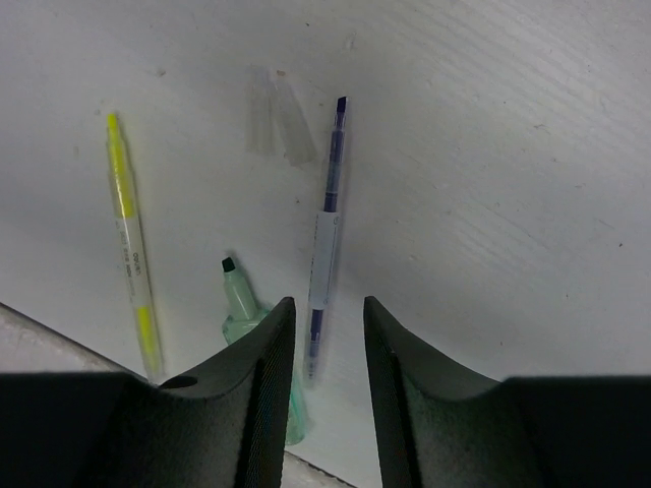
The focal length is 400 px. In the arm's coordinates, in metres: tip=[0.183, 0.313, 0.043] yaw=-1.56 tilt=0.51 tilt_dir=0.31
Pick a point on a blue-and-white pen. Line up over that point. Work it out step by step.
Blue-and-white pen: at (323, 244)
Going straight down, the gripper lands at: (343, 259)
Offset right in the image ≈ -0.008 m
Offset up in the image ≈ 0.009 m
Image right, in the arm's axes = (cos(yaw), sin(yaw)) = (cos(-1.56), sin(-1.56)) = (0.011, -1.000)
Image up, in the arm's axes = (-sin(yaw), cos(yaw)) = (1.000, 0.011)
Move = offset right * image right + offset up * image up = -0.008 * (0.011, -1.000) + 0.009 * (1.000, 0.011) = (0.009, 0.008) m
Goal = tip + move = (0.183, 0.313) + (0.009, 0.008) = (0.192, 0.321) m
Length of the move = sqrt(0.009^2 + 0.008^2) = 0.012 m
Already lined up (within 0.02 m)? 0.012 < 0.02, so yes
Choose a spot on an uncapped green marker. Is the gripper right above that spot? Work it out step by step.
Uncapped green marker: at (241, 296)
Going straight down, the gripper lands at: (343, 259)
Offset right in the image ≈ -0.047 m
Offset up in the image ≈ -0.019 m
Image right, in the arm's axes = (cos(yaw), sin(yaw)) = (cos(-1.56), sin(-1.56)) = (0.011, -1.000)
Image up, in the arm's axes = (-sin(yaw), cos(yaw)) = (1.000, 0.011)
Move = offset right * image right + offset up * image up = -0.047 * (0.011, -1.000) + (-0.019) * (1.000, 0.011) = (-0.020, 0.047) m
Goal = tip + move = (0.183, 0.313) + (-0.020, 0.047) = (0.163, 0.360) m
Length of the move = sqrt((-0.020)^2 + 0.047^2) = 0.051 m
Lined up (within 0.02 m)? 0.051 >= 0.02, so no
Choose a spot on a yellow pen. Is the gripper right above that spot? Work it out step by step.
Yellow pen: at (131, 244)
Going straight down, the gripper lands at: (343, 259)
Offset right in the image ≈ -0.100 m
Offset up in the image ≈ 0.004 m
Image right, in the arm's axes = (cos(yaw), sin(yaw)) = (cos(-1.56), sin(-1.56)) = (0.011, -1.000)
Image up, in the arm's axes = (-sin(yaw), cos(yaw)) = (1.000, 0.011)
Move = offset right * image right + offset up * image up = -0.100 * (0.011, -1.000) + 0.004 * (1.000, 0.011) = (0.003, 0.100) m
Goal = tip + move = (0.183, 0.313) + (0.003, 0.100) = (0.186, 0.413) m
Length of the move = sqrt(0.003^2 + 0.100^2) = 0.100 m
Lined up (within 0.02 m)? 0.100 >= 0.02, so no
